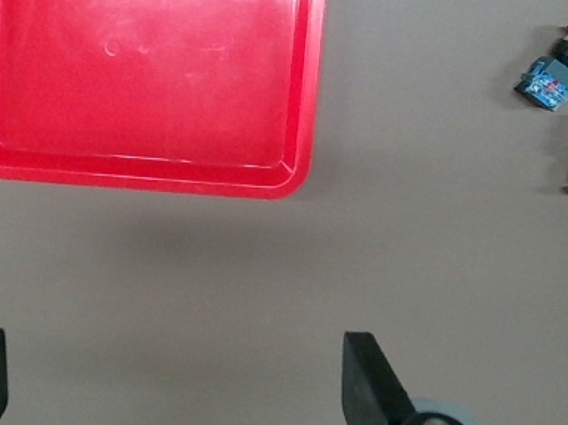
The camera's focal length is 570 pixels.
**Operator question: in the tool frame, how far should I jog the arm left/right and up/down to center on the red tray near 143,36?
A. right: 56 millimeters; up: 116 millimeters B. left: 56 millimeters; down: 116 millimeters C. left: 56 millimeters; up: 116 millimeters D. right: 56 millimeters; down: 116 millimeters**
C

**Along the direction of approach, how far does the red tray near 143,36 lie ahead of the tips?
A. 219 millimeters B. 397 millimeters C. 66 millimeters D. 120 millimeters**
B

